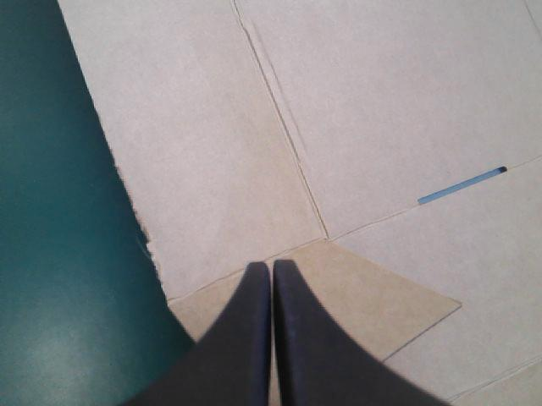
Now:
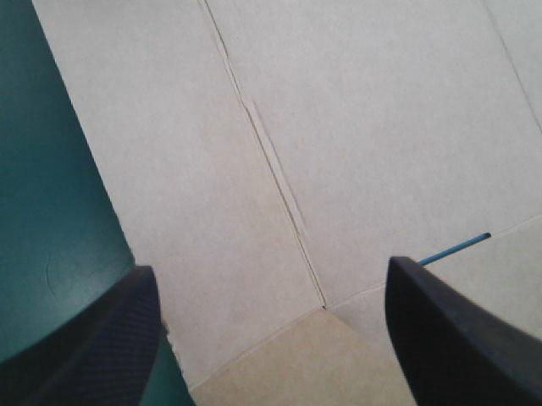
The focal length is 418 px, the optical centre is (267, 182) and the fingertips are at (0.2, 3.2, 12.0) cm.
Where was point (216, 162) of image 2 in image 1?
[210, 76]
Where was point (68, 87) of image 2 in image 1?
out of view
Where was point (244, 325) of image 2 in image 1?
[236, 244]
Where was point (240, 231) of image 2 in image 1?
[234, 148]
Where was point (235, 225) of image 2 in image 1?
[229, 141]
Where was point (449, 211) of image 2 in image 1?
[461, 143]
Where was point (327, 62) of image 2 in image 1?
out of view
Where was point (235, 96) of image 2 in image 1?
[233, 17]
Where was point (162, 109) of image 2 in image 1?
[154, 17]
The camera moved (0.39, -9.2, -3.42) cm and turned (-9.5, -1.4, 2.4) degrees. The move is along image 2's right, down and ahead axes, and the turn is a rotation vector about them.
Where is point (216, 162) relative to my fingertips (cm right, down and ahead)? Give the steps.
Same point in image 1: (210, 76)
Lens distortion: small
Corrected for the turn = (210, 76) rotated by (9.5, 1.4, -2.4) degrees = (211, 1)
Parallax in y = 1 - 162 = -161 px
Pixels from centre = 1 - 182 = -181 px
Depth = (focal length * move down - pixels from centre * move ahead) / parallax = (418 * (-9.2) - (-181) * (-3.42)) / (-161) = (-3845.6 - 619.02) / (-161) = -4464.62 / (-161) = 27.7 cm
Right of the camera = (x - centre x) * depth / focal length = (216 - 267) * 27.7 / 418 = -3.4 cm
Down from the camera = (y - centre y) * depth / focal length = (162 - 182) * 27.7 / 418 = -1.3 cm
Offset = (right, down, depth) - fingertips = (-3.4, -1.3, 27.7) - (0.2, 3.2, 12.0) = (-3.6, -4.5, 15.7) cm
Would closing now pinch that exact spot? no
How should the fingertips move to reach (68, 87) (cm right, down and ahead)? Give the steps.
Same point in image 1: out of view, so can't triangulate
Depth ~ 27.9 cm
Right of the camera = (x - centre x) * depth / focal length = (68 - 267) * 27.9 / 418 = -13.3 cm
Down from the camera = (y - centre y) * depth / focal length = (87 - 182) * 27.9 / 418 = -6.3 cm
Offset = (right, down, depth) - fingertips = (-13.3, -6.3, 27.9) - (0.2, 3.2, 12.0) = (-13.5, -9.5, 15.9) cm
Would closing now pinch that exact spot? no
